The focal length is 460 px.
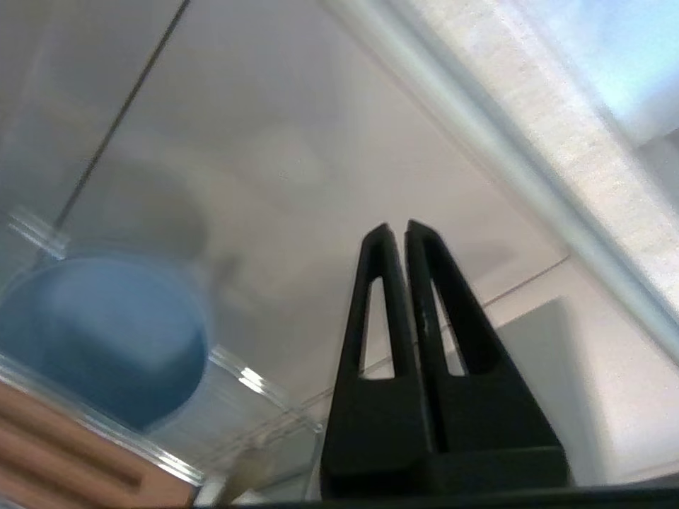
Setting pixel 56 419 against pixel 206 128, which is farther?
pixel 206 128

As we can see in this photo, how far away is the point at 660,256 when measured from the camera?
0.302m

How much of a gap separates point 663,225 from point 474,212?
128mm

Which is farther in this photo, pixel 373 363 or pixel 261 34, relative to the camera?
pixel 373 363

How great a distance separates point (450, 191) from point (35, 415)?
1.003 feet

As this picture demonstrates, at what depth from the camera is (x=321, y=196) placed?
388mm

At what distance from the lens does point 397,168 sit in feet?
1.154

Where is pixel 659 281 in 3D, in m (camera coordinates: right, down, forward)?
(0.231, 0.019, 0.314)

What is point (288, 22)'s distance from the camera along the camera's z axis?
1.012 ft

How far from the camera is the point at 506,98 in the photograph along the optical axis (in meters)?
0.266

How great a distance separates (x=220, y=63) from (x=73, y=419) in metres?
0.254

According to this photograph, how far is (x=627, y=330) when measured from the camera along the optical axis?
15.05 inches

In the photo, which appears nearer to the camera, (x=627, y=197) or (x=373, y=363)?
(x=627, y=197)

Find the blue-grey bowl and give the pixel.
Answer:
(100,338)

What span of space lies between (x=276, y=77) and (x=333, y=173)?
8.2 cm

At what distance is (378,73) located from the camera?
0.313 metres

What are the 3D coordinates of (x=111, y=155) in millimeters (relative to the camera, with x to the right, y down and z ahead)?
(-201, -87, 419)

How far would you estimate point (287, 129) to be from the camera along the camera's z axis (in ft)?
1.173
